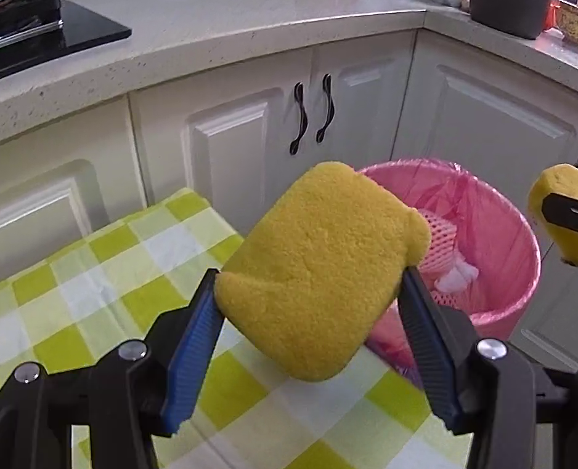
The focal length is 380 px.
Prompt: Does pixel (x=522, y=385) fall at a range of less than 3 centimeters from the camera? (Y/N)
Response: N

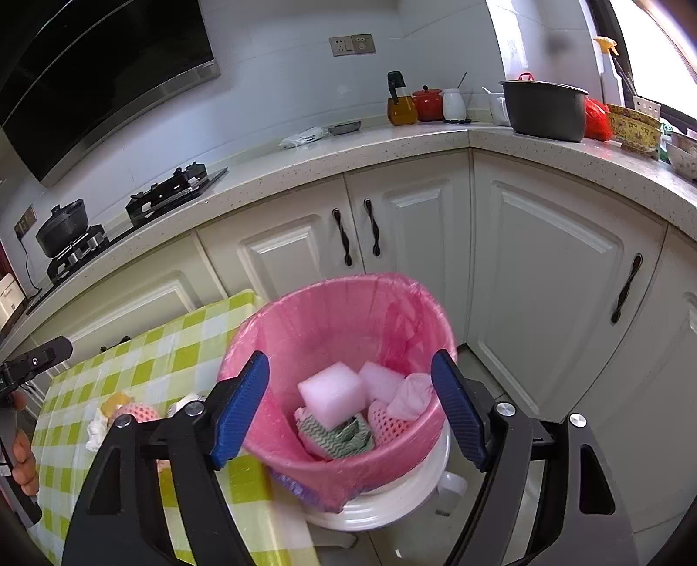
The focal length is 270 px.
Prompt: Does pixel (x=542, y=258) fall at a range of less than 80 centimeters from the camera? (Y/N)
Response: Y

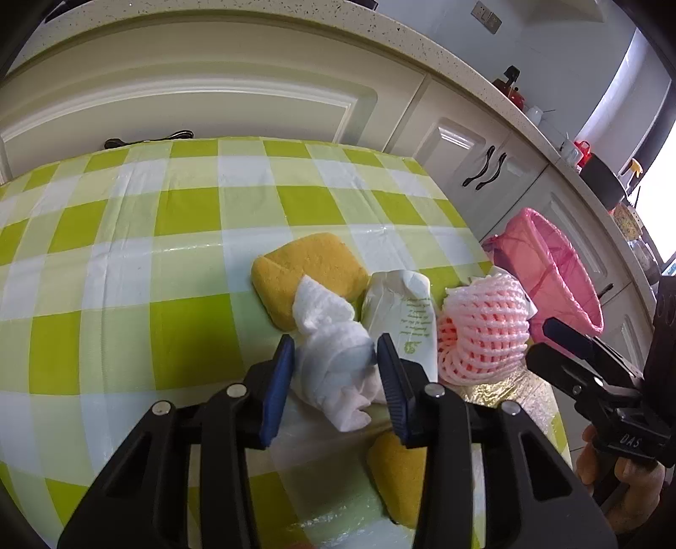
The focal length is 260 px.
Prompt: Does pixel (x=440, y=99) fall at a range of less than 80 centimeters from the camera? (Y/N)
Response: Y

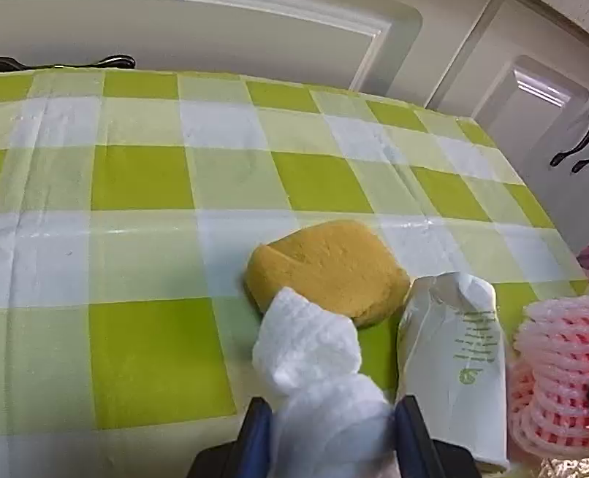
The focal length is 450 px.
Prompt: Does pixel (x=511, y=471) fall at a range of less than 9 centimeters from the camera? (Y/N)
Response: N

